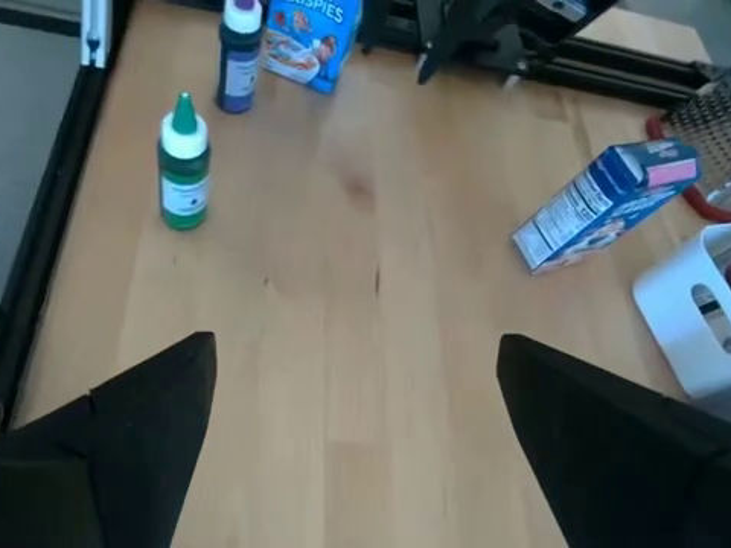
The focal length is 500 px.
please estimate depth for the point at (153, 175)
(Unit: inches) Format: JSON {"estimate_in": 14.9}
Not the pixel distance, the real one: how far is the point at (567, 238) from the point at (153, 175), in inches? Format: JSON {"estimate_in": 13.1}
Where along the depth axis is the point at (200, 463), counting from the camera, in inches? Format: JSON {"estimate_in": 11.7}
